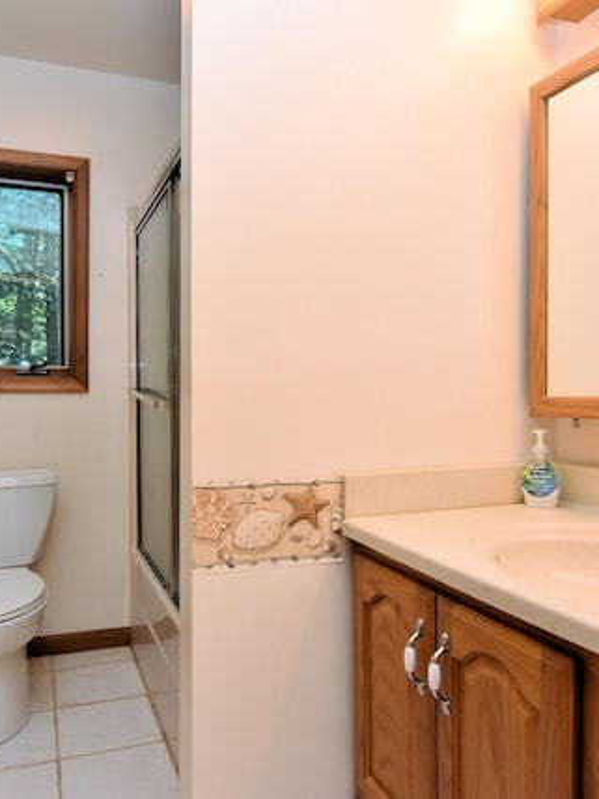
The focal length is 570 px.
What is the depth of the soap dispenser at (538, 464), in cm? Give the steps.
Edge pixels: (534, 429), (542, 507)
Actual size ≈ 19.5 cm
Size in the image = √((542 − 534)² + (507 − 429)²) = 78 px
Depth = focal length × actual size ÷ size in the image = 570 × 19.5 ÷ 78 = 142.5 cm
